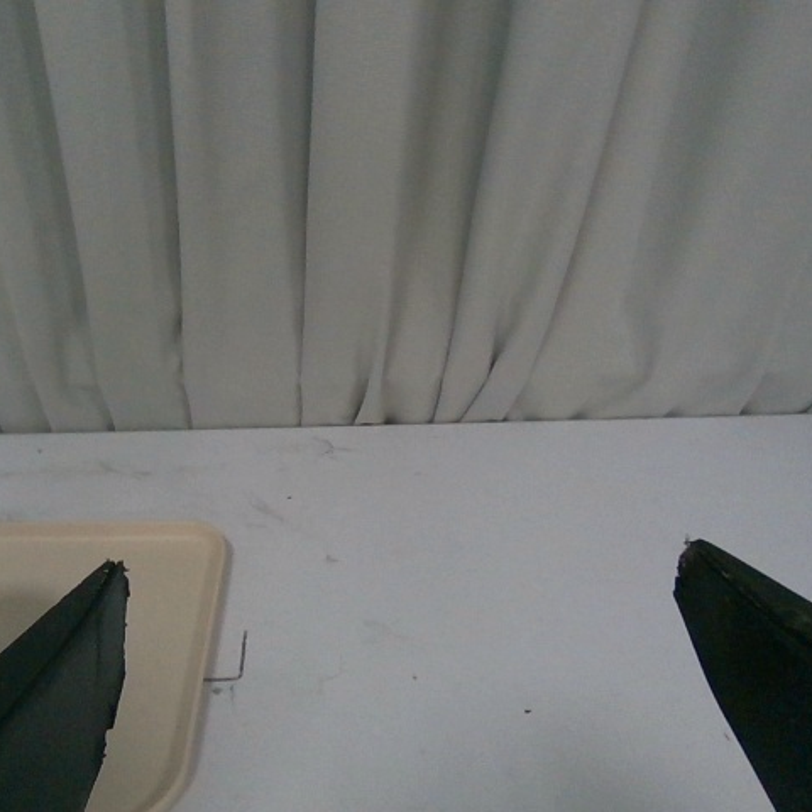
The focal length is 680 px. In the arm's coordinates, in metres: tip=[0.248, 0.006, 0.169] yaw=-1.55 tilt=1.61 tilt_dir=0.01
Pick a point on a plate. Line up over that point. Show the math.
Plate: pixel (186, 662)
Where the gripper would land: below the picture
Offset right in the picture ≈ -0.091 m
Offset up in the picture ≈ 0.205 m
Picture right, in the arm's axes = (cos(yaw), sin(yaw)) = (cos(-1.55), sin(-1.55)) = (0.021, -1.000)
Picture up, in the arm's axes = (-sin(yaw), cos(yaw)) = (1.000, 0.021)
Move = offset right * picture right + offset up * picture up = -0.091 * (0.021, -1.000) + 0.205 * (1.000, 0.021) = (0.203, 0.095) m
Target = tip + move = (0.248, 0.006) + (0.203, 0.095) = (0.451, 0.101) m
Length of the move = sqrt(0.203^2 + 0.095^2) = 0.224 m
Lined up to begin with (within 0.02 m)? 0.224 >= 0.02, so no
